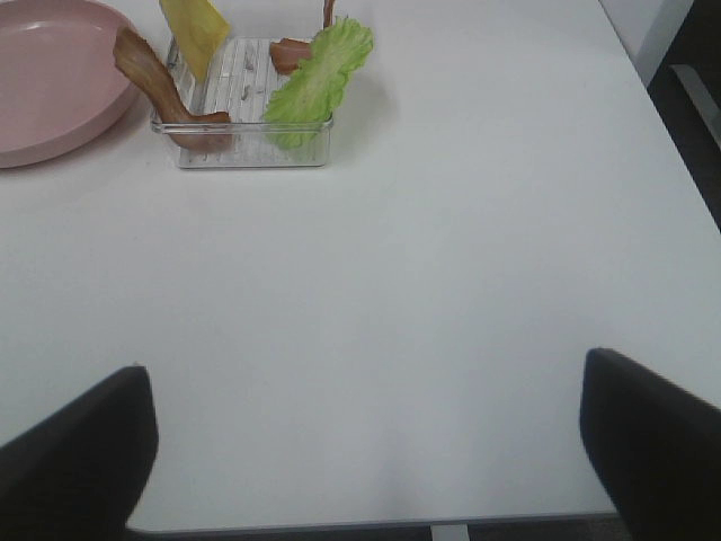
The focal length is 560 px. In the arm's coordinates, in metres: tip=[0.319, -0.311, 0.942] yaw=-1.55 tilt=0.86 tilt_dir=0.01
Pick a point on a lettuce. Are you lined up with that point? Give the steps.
Lettuce: at (311, 92)
Where the gripper would land if it went straight down: (344, 495)
Offset right in the picture ~ -0.028 m
Offset up in the picture ~ 0.286 m
Picture right, in the arm's axes = (cos(yaw), sin(yaw)) = (cos(-1.55), sin(-1.55)) = (0.021, -1.000)
Picture up, in the arm's axes = (-sin(yaw), cos(yaw)) = (1.000, 0.021)
Move = offset right * picture right + offset up * picture up = -0.028 * (0.021, -1.000) + 0.286 * (1.000, 0.021) = (0.285, 0.034) m
Target = tip + move = (0.319, -0.311) + (0.285, 0.034) = (0.604, -0.277) m
Distance to move = sqrt(0.285**2 + 0.034**2) = 0.287 m
Lined up (within 0.02 m)? 0.287 >= 0.02, so no
